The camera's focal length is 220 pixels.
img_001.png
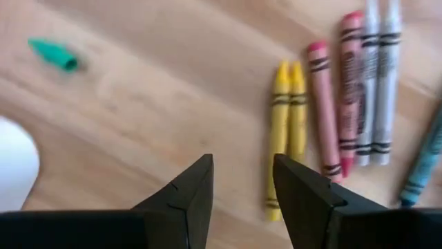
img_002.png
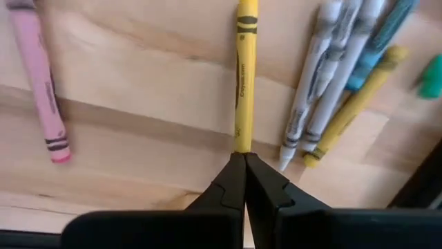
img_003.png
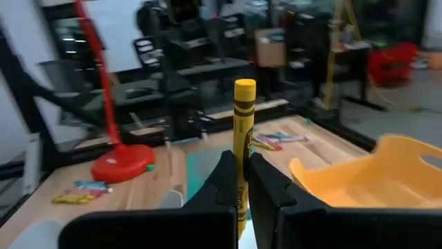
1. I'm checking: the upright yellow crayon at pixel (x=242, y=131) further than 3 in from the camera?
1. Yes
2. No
1
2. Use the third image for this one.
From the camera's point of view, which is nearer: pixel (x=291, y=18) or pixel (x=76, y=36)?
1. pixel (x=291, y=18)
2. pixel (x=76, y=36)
1
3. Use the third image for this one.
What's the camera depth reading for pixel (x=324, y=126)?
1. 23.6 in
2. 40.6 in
1
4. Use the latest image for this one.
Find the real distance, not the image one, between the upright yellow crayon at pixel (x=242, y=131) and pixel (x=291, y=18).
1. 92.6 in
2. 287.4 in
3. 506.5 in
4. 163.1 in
1
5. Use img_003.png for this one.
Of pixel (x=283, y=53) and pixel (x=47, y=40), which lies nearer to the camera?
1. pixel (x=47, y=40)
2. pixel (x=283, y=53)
2
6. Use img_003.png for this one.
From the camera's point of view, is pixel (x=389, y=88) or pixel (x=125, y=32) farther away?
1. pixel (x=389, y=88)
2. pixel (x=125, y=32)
1
